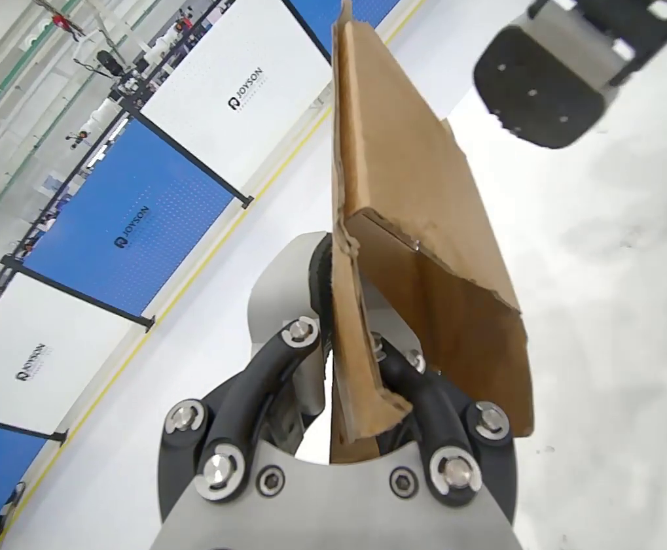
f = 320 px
<question>For this image, determine the depth of the point at (233, 416).</question>
<answer>0.2 ft</answer>
<question>From the camera's viewpoint, is the point at (213, 229) closer in than the point at (563, 382)? True or false?</question>
<answer>false</answer>
<question>What's the camera's distance to the point at (59, 297)?</question>
<answer>7.8 ft</answer>
<question>Between the point at (59, 300) and the point at (103, 350), what's the distance?</question>
<answer>1.9 ft</answer>
<question>The point at (179, 364) or the point at (59, 300), farther from camera?</question>
<answer>the point at (59, 300)</answer>
<question>Find the depth of the point at (103, 350).</question>
<answer>8.9 ft</answer>
<question>Let me check the distance from the point at (233, 416) to the point at (213, 229).</question>
<answer>9.2 ft</answer>
